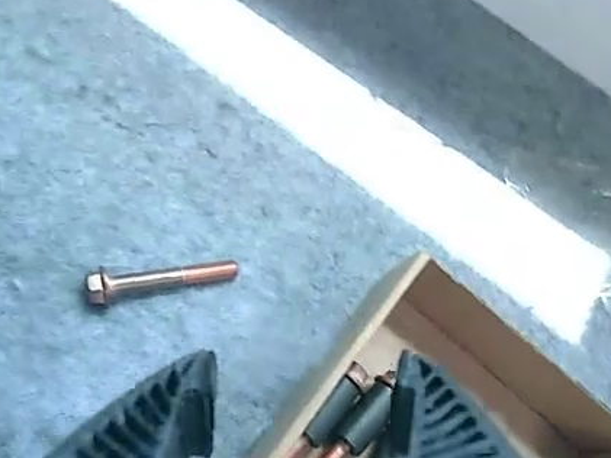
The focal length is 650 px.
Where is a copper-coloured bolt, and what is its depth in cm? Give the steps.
Pixel: (103, 289)
Endpoints: (85, 288), (234, 278)
Size in the image = √((234 - 85)² + (288 - 278)²) = 149 px
Physical size ≈ 7.4 cm
Depth = focal length · physical size / size in the image = 650 · 7.4 / 149 = 32.3 cm
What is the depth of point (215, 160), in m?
0.356
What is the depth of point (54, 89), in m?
0.345
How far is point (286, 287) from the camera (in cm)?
34.4
